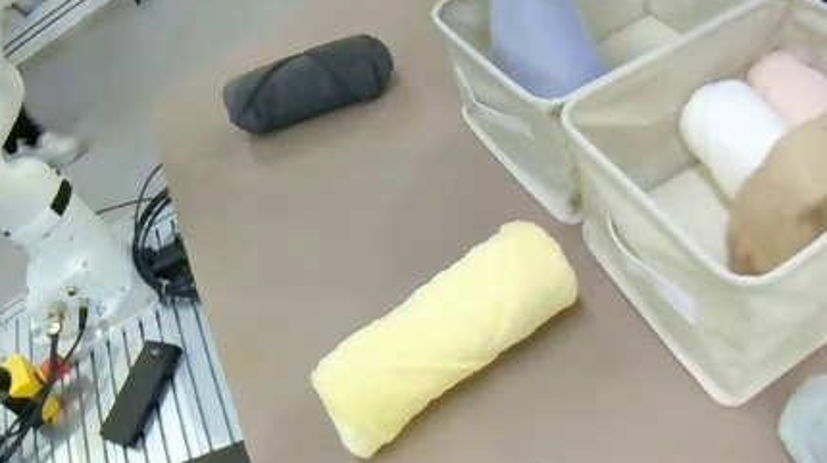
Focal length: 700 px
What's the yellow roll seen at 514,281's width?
8 cm
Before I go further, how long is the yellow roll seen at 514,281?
22 cm
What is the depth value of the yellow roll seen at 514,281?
51 cm
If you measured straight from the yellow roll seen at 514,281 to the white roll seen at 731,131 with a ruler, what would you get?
23 cm
